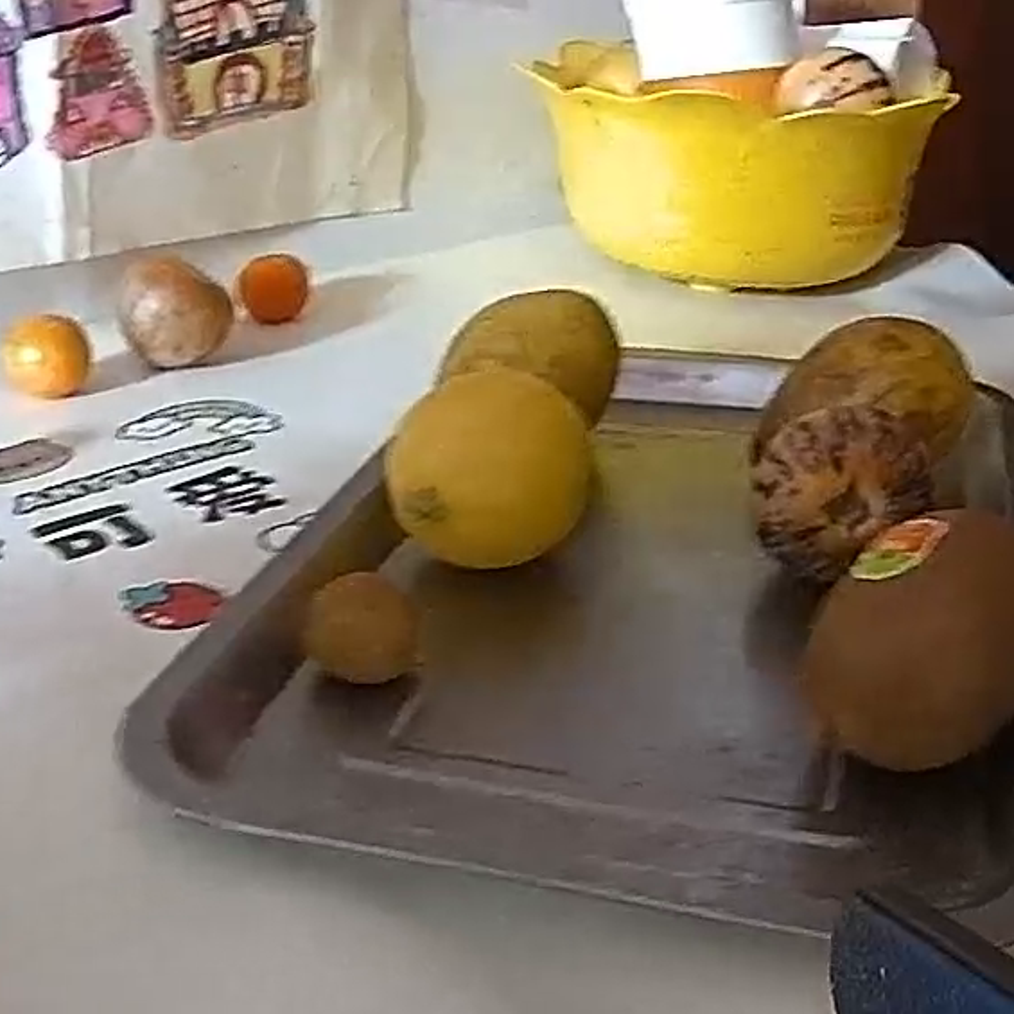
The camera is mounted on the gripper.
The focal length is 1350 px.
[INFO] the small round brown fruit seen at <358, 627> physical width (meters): 0.028
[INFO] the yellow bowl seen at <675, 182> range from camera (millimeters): 573
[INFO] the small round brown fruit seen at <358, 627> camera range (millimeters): 326
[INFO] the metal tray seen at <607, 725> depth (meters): 0.313
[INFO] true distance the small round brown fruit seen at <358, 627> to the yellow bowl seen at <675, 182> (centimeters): 33.7
